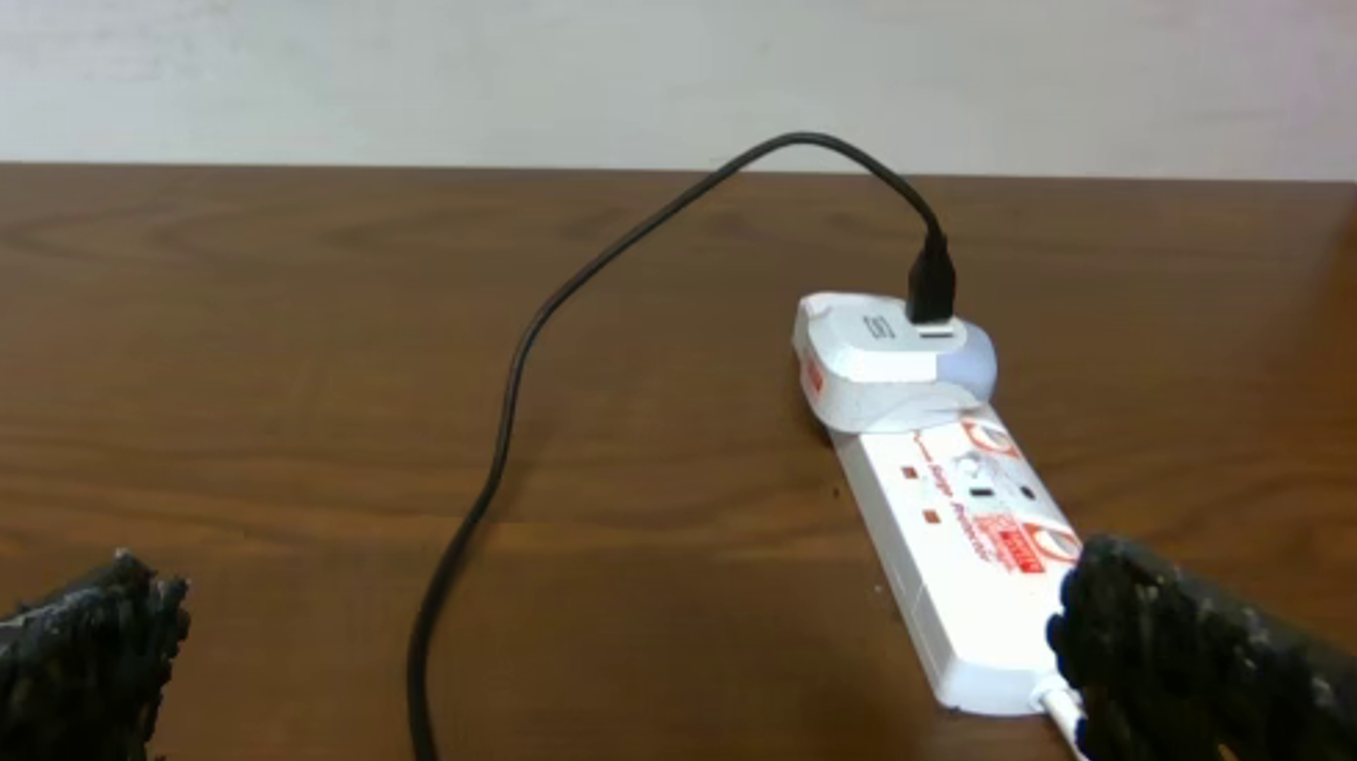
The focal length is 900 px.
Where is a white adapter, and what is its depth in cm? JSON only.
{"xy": [970, 532], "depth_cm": 29.9}
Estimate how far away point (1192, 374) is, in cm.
42.8
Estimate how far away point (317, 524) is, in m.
0.33
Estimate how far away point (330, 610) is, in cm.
29.6
